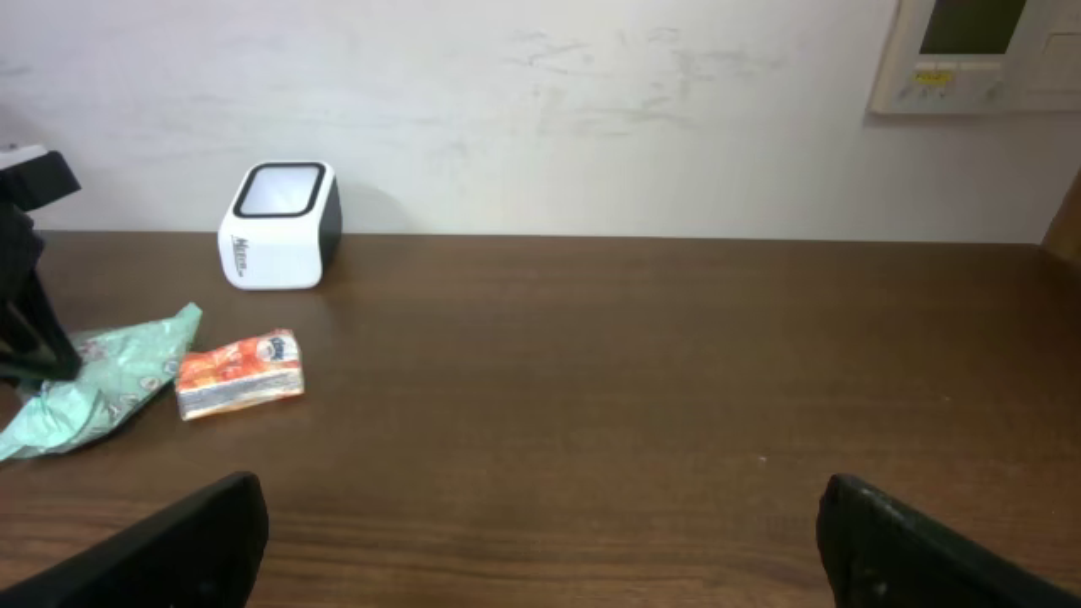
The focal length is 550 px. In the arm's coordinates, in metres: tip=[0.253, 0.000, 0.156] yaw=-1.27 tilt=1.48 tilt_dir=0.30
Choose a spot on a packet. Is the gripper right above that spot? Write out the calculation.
Packet: at (245, 374)
Going straight down, the gripper lands: below the image
Gap right in the image ≈ -0.192 m
Gap up in the image ≈ 0.220 m
Image right, in the arm's axes = (cos(yaw), sin(yaw)) = (cos(-1.27), sin(-1.27)) = (0.296, -0.955)
Image up, in the arm's axes = (-sin(yaw), cos(yaw)) = (0.955, 0.296)
Move = gap right × image right + gap up × image up = -0.192 × (0.296, -0.955) + 0.220 × (0.955, 0.296) = (0.153, 0.248) m
New position = tip + move = (0.253, 0.000) + (0.153, 0.248) = (0.406, 0.248) m
Length of the move = √(0.153² + 0.248²) = 0.291 m
Lined up (within 0.02 m)? 0.291 ≥ 0.02, so no
